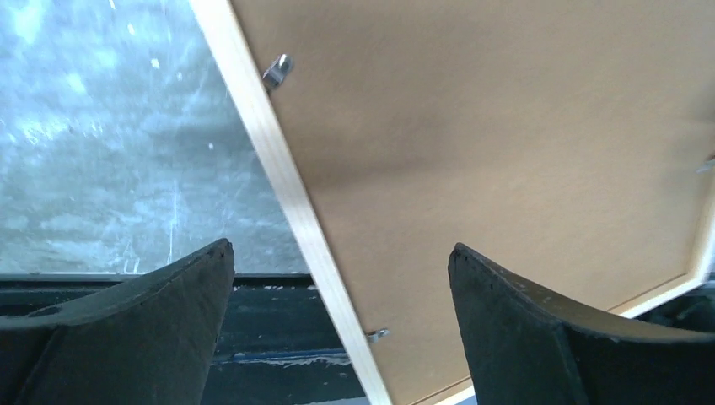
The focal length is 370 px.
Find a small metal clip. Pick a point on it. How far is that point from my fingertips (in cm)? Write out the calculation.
Where the fingertips would meet: pixel (341, 247), depth ~ 14.9 cm
Small metal clip: pixel (276, 72), depth ~ 17.4 cm
Ahead = object depth - fingertip depth = 17.4 - 14.9 = 2.5 cm
Right of the fingertips ~ -3.2 cm
Down from the fingertips ~ -8.1 cm
Distance = sqrt(ahead**2 + right**2 + down**2) = sqrt(2.5**2 + (-3.2)**2 + (-8.1)**2) = 9.1 cm
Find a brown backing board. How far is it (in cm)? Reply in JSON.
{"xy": [497, 122], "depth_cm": 22.0}
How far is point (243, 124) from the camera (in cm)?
18.7
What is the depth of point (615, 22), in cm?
21.6
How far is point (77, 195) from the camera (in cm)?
18.1
